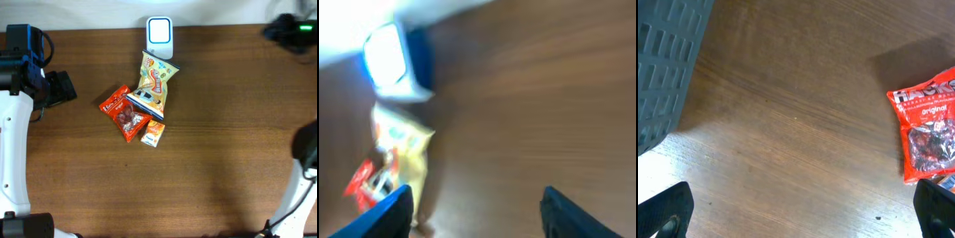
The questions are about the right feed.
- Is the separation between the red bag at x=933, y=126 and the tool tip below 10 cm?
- no
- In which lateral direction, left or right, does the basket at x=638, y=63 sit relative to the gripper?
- Looks like left.
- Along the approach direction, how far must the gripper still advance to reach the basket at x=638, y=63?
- Looks like 14.0 cm.
